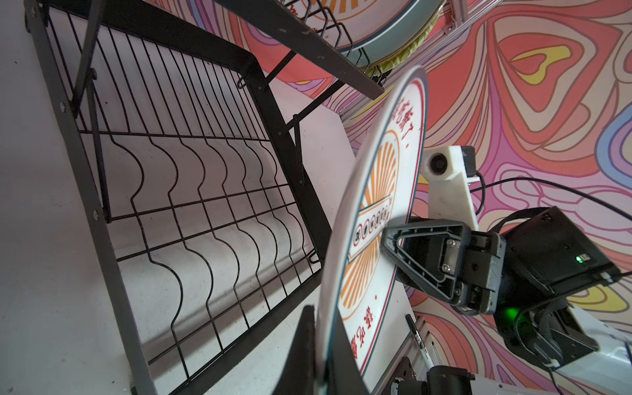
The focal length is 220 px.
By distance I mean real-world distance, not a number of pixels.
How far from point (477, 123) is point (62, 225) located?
85.2cm

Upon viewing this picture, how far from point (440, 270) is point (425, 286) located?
2.0 centimetres

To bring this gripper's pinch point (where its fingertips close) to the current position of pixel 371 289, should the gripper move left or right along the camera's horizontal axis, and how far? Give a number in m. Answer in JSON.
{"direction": "right", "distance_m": 0.041}

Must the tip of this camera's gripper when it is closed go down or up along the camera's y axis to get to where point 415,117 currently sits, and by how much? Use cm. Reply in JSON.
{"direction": "up", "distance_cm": 10.1}

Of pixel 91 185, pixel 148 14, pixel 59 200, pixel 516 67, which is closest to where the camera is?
pixel 91 185

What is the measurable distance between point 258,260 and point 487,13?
0.88 metres

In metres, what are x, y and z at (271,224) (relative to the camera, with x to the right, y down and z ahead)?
(-0.075, 0.046, 0.356)

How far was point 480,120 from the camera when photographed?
25.18 inches

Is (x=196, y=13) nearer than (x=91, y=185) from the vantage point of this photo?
No

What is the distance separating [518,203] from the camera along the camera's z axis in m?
0.58

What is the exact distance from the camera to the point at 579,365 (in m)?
0.23

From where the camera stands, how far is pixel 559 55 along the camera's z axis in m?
0.55

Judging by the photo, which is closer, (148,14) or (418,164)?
(418,164)

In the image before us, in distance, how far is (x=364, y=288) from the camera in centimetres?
15.4

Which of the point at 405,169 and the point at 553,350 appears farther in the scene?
the point at 553,350

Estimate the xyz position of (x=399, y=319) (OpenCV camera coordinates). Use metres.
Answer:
(0.218, 0.314, 0.593)

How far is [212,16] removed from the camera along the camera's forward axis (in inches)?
18.09

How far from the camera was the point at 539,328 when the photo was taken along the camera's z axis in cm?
22.5

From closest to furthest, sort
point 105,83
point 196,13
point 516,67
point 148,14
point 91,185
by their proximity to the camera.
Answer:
point 91,185 < point 105,83 < point 148,14 < point 196,13 < point 516,67

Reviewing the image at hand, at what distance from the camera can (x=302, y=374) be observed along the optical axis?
0.06 meters

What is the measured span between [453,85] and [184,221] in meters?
0.80

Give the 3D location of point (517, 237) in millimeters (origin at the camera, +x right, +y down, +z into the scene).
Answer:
(203, 42, 225)

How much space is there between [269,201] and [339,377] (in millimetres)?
325

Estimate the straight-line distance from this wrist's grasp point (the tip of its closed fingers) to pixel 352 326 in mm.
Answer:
55

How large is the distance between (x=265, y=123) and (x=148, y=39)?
0.20 meters

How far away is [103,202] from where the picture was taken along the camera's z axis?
179 mm

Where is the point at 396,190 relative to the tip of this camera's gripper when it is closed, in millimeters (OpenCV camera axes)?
(65, -54, 87)
